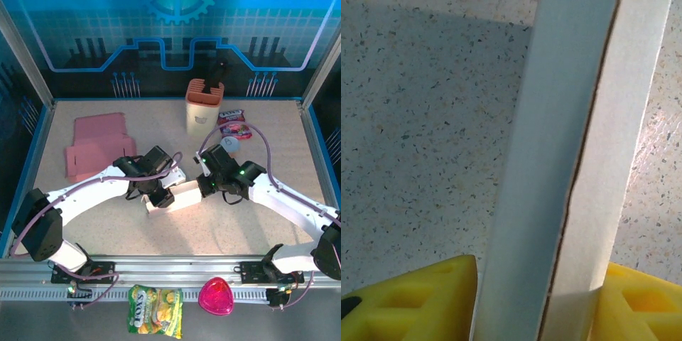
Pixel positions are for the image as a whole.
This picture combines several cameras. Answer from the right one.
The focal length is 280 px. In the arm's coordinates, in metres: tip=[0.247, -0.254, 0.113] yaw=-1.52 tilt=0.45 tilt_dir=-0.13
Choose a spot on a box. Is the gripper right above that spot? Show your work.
Box: at (580, 141)
Spot straight below the gripper: (527, 271)
Error right in the picture: about 0.010 m
Error up in the picture: about 0.042 m
Picture right, in the arm's axes = (cos(yaw), sin(yaw)) = (cos(-1.52), sin(-1.52)) = (0.051, -0.999)
Picture up, in the arm's axes = (-sin(yaw), cos(yaw)) = (0.999, 0.051)
Move = error right * picture right + error up * picture up = 0.010 * (0.051, -0.999) + 0.042 * (0.999, 0.051) = (0.042, -0.008) m
Goal = tip + move = (0.247, -0.254) + (0.042, -0.008) = (0.289, -0.262) m
Distance to move = sqrt(0.042^2 + (-0.008)^2) = 0.043 m
Lined up (within 0.02 m)? 0.043 >= 0.02, so no
